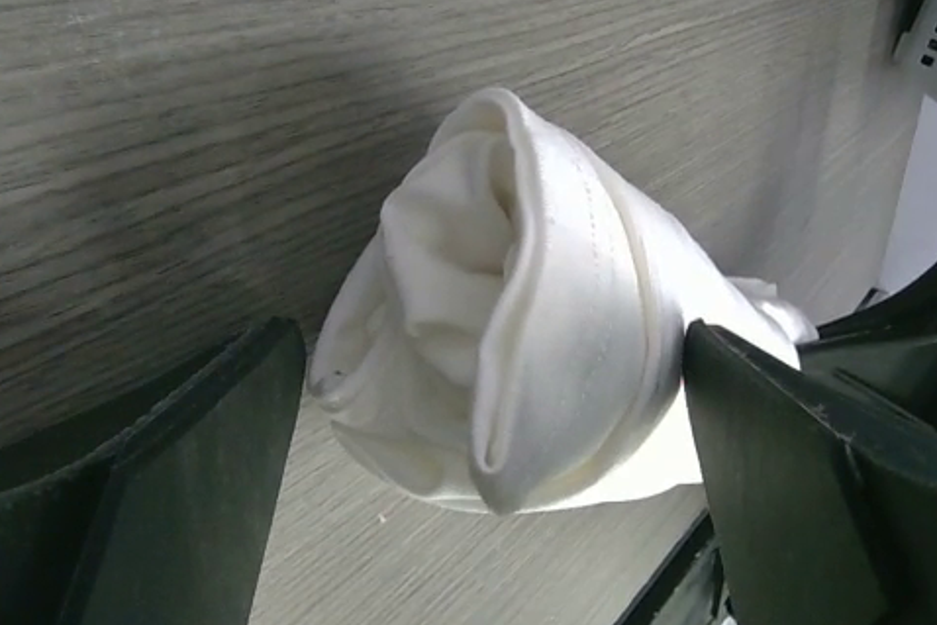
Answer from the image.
The depth of the white cloth seen at (496, 371) is 11.2 cm.
The arm's lateral step to align the jaws with the white cloth seen at (496, 371) is 0.2 cm right.
